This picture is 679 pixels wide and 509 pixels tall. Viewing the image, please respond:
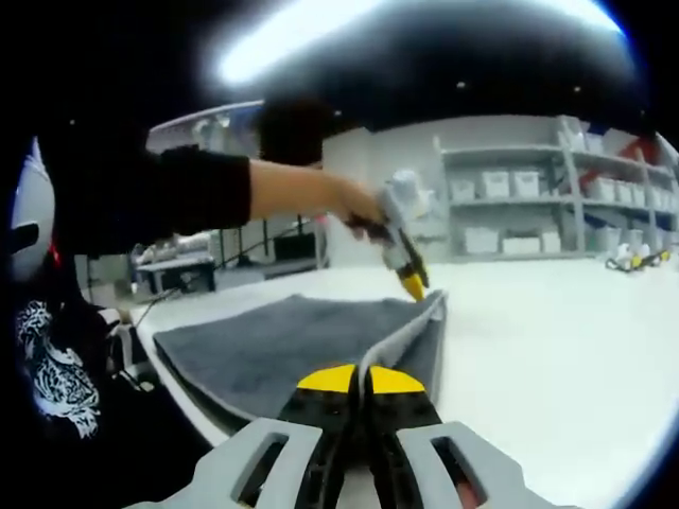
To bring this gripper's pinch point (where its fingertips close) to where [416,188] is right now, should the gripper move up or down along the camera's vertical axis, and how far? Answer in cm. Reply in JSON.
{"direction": "up", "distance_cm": 16.8}

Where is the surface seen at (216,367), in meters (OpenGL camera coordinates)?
(-0.136, -0.103, -0.177)

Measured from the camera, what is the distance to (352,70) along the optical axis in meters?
1.773

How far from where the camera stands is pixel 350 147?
113.53 inches

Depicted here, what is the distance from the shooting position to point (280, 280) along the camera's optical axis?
3.066 feet

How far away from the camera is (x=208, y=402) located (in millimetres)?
129

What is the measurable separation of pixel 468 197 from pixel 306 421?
8.064ft

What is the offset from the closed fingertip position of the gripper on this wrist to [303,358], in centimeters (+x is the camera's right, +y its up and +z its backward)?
(-6.1, -4.0, -8.1)

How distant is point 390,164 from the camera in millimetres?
2872

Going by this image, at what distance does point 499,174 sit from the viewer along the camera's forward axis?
5.627ft

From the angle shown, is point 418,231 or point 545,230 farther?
point 418,231

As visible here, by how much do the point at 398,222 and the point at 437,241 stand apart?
2.588 m

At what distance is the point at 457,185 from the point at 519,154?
0.859 m

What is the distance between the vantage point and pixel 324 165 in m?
3.080

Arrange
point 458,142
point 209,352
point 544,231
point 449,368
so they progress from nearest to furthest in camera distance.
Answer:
1. point 449,368
2. point 209,352
3. point 544,231
4. point 458,142

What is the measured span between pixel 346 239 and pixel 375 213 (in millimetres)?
2730

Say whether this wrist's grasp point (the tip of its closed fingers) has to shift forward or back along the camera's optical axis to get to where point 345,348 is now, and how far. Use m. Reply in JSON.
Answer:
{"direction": "forward", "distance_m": 0.103}

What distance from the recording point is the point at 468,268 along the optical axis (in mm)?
803

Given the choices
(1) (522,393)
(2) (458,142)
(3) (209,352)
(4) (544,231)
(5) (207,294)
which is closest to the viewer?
(1) (522,393)

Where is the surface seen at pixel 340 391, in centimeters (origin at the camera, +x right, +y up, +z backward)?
(-0.6, -5.2, -8.2)

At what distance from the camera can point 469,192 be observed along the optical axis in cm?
205.4

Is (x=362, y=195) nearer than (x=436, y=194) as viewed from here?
Yes

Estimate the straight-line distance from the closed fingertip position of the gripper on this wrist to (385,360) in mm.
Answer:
12

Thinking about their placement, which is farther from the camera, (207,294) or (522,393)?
(207,294)

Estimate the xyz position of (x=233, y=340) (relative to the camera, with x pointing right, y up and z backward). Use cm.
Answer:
(-15.8, -10.1, -25.5)

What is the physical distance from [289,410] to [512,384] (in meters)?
0.165

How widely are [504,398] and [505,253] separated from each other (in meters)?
2.435
